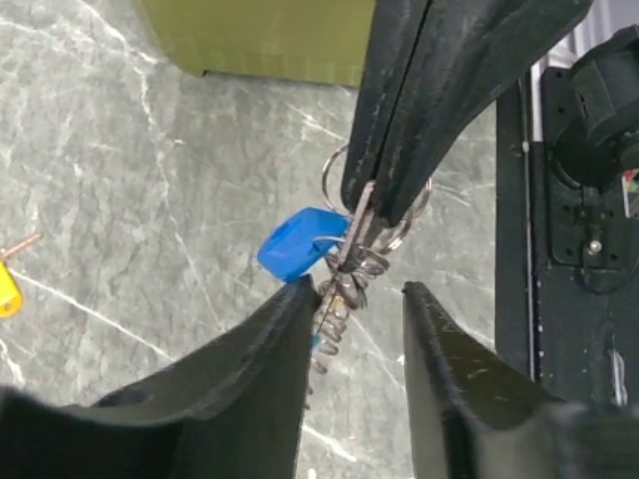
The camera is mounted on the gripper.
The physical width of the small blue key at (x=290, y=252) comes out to 1.1 cm.
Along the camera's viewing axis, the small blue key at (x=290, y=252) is 13.3 cm out.
